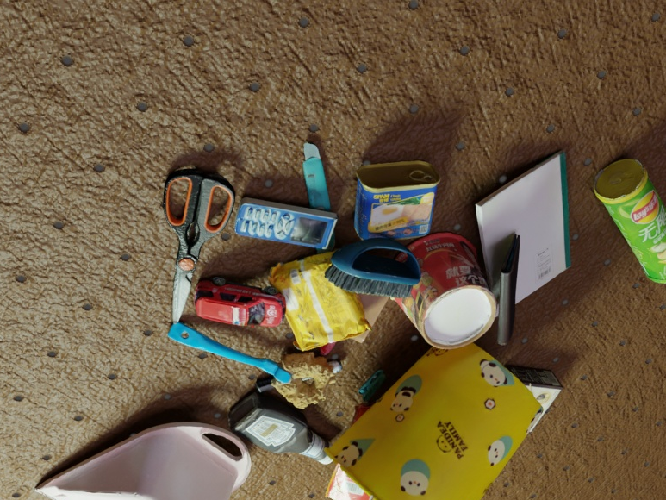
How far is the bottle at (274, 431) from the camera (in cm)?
122.1
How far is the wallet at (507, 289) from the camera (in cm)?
106.9
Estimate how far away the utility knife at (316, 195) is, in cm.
99.1
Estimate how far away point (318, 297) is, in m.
1.025
